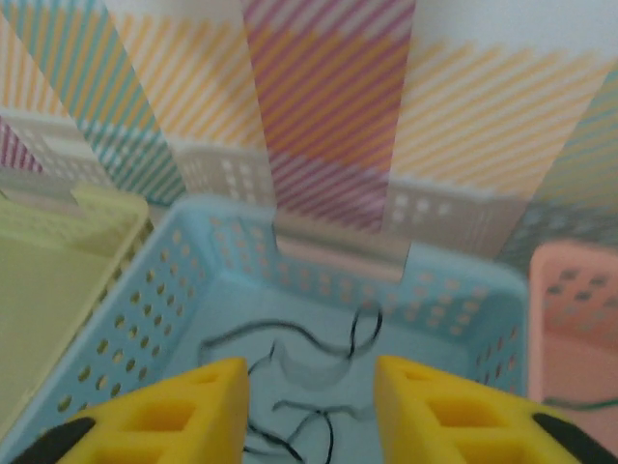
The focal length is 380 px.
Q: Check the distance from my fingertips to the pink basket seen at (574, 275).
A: 17.6 cm
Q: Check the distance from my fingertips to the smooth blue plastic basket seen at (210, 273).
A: 20.3 cm
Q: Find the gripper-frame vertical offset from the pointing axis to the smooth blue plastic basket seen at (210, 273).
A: down by 7.9 cm
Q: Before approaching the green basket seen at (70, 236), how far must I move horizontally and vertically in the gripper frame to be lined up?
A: left by 19.0 cm and down by 6.3 cm
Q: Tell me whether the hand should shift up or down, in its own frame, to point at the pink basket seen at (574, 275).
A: down
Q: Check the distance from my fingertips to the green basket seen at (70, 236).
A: 28.3 cm
